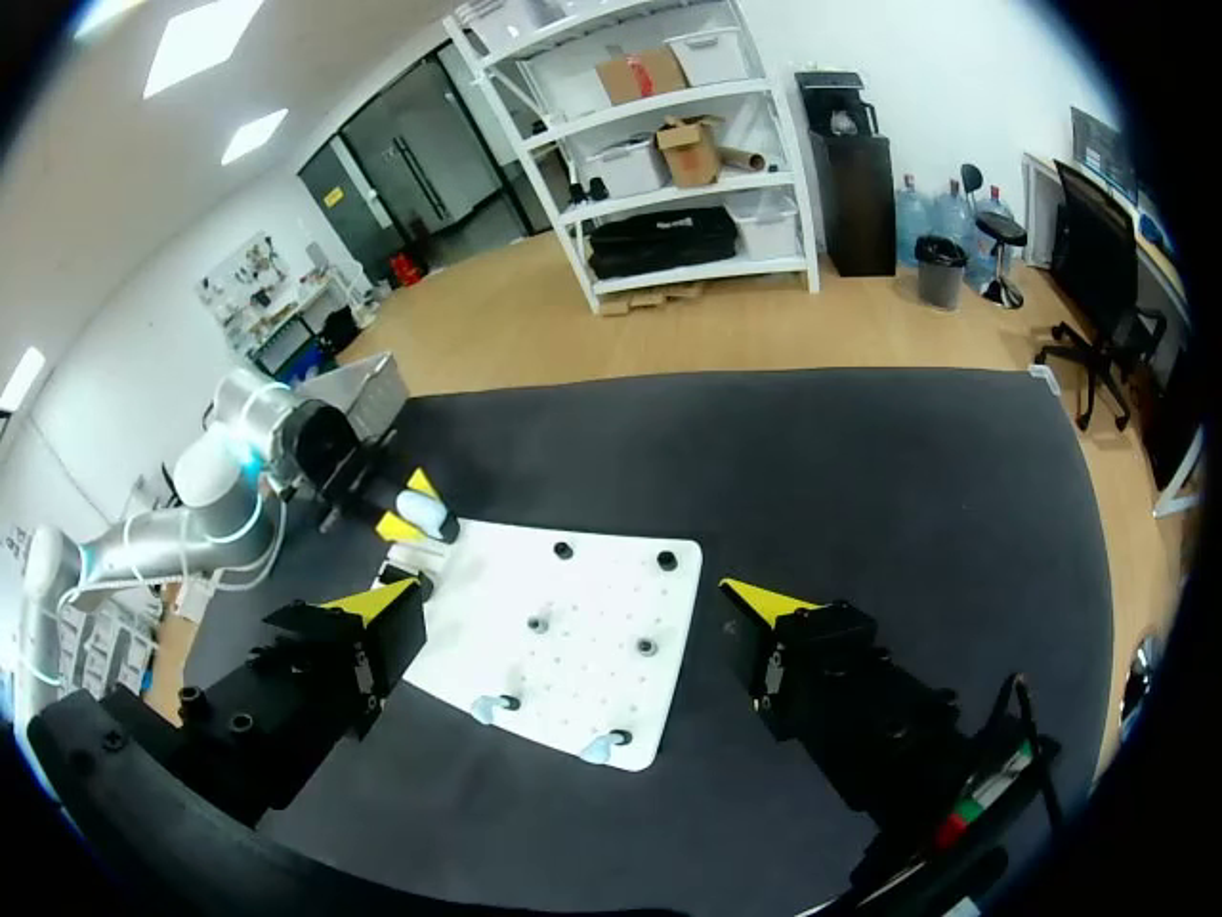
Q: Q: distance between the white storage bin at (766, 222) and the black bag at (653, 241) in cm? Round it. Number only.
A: 56
